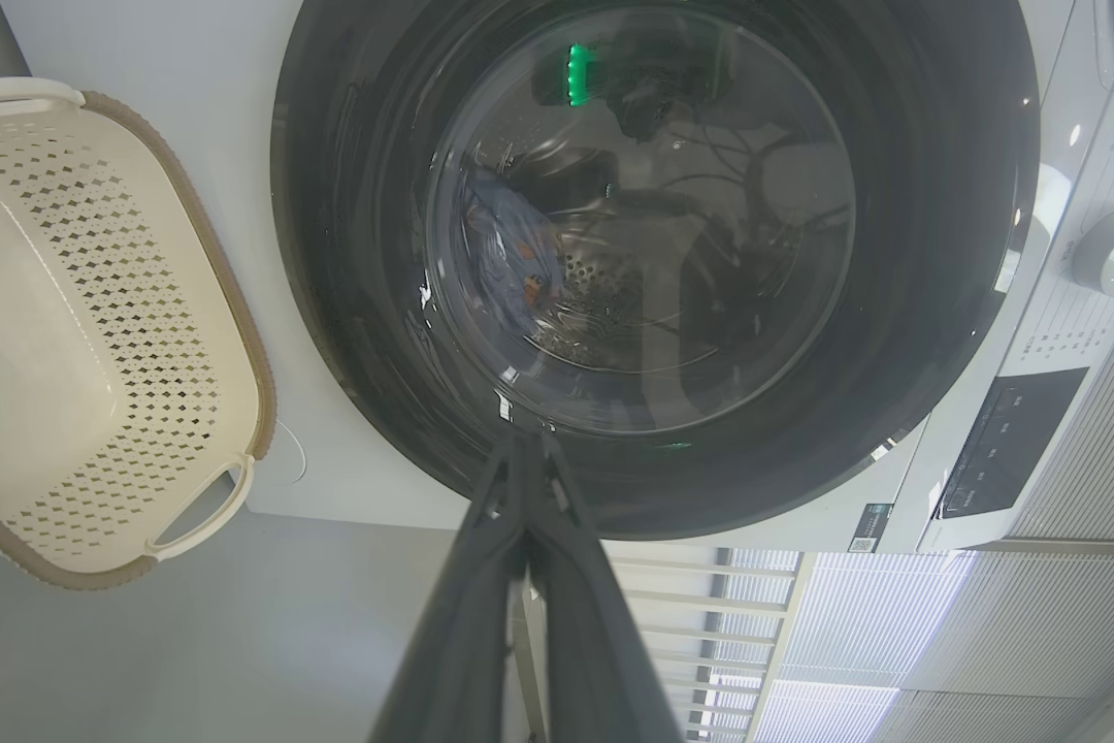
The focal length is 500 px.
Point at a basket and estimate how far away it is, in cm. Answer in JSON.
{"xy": [78, 388], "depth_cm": 41.1}
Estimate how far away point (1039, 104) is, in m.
0.24
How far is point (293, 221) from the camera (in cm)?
32.6
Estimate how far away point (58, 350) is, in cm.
39.7
